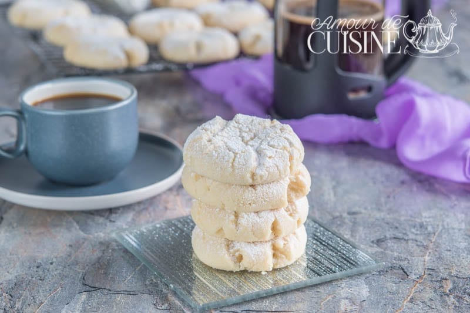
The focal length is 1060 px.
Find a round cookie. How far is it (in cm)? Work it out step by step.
Location: (248, 192)
Edge pixels: (188, 191), (309, 191)
Apparent span = 309 - 188 = 121 px
Actual span ~ 5.9 cm
Distance = focal length * actual span / apparent span = 1060 * 5.9 / 121 = 51.7 cm
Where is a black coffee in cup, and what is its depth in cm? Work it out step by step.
Location: (77, 101)
Edge pixels: (32, 104), (121, 99)
Apparent span = sqrt((121 - 32)**2 + (104 - 99)**2) = 89 px
Actual span ~ 5.5 cm
Distance = focal length * actual span / apparent span = 1060 * 5.5 / 89 = 65.5 cm
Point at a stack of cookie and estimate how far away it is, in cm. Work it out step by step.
Location: (246, 193)
Edge pixels: (235, 115), (258, 271)
Apparent span = sqrt((258 - 235)**2 + (271 - 115)**2) = 158 px
Actual span ~ 7.7 cm
Distance = focal length * actual span / apparent span = 1060 * 7.7 / 158 = 51.7 cm
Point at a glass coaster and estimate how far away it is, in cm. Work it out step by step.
Location: (244, 284)
Edge pixels: (114, 235), (378, 268)
Apparent span = sqrt((378 - 114)**2 + (268 - 235)**2) = 266 px
Actual span ~ 13.3 cm
Distance = focal length * actual span / apparent span = 1060 * 13.3 / 266 = 53.0 cm
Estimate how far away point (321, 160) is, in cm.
69.2
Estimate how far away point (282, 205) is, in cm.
51.6
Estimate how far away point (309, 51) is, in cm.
70.9
